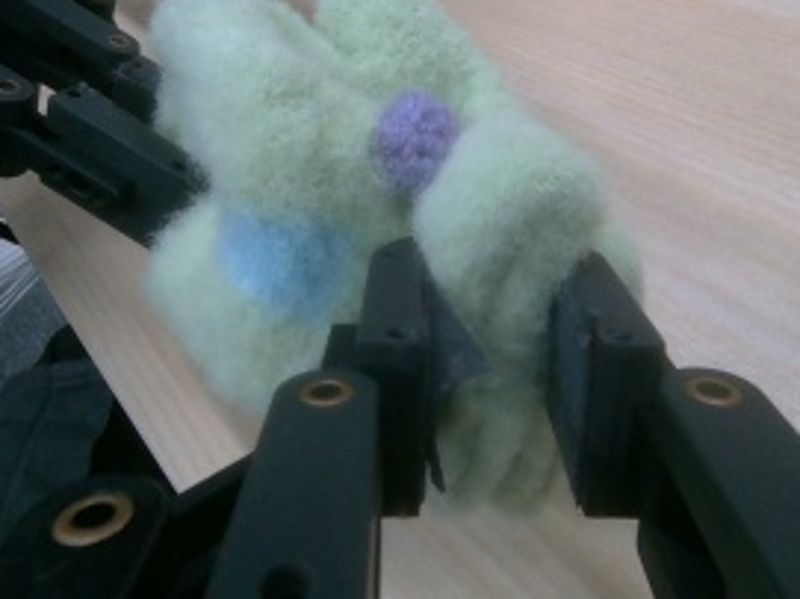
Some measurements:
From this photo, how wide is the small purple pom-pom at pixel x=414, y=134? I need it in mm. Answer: 11
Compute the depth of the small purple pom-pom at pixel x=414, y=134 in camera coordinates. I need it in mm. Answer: 94
